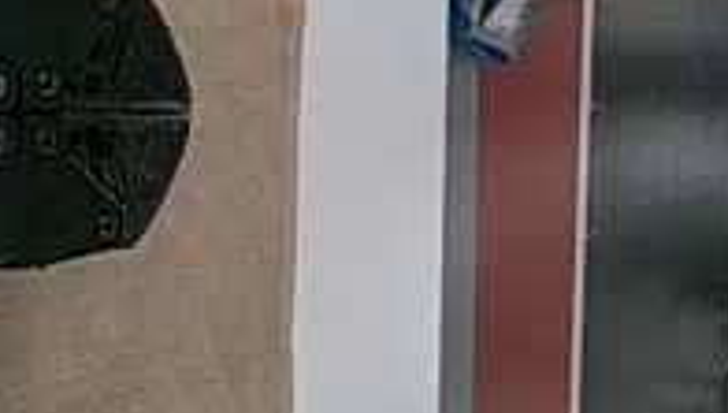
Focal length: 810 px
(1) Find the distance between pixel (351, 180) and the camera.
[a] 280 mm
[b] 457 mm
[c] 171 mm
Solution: [b]
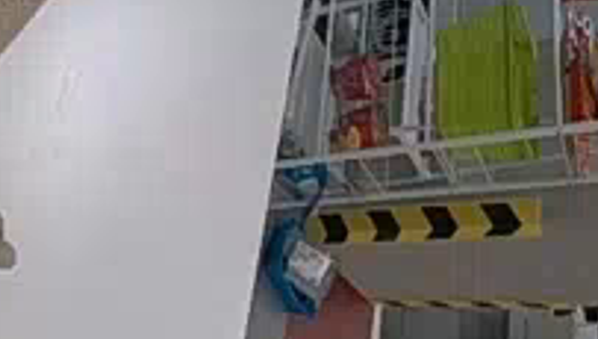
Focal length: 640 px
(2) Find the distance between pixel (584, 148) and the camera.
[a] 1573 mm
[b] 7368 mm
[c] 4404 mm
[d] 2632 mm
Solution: [a]
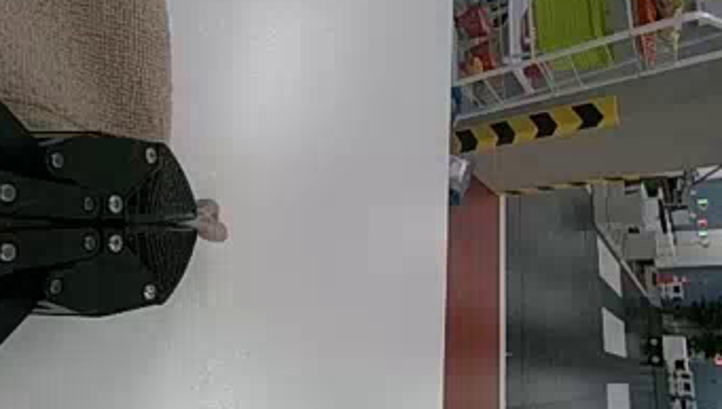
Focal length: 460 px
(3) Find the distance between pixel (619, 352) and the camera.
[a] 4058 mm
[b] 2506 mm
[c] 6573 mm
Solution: [c]
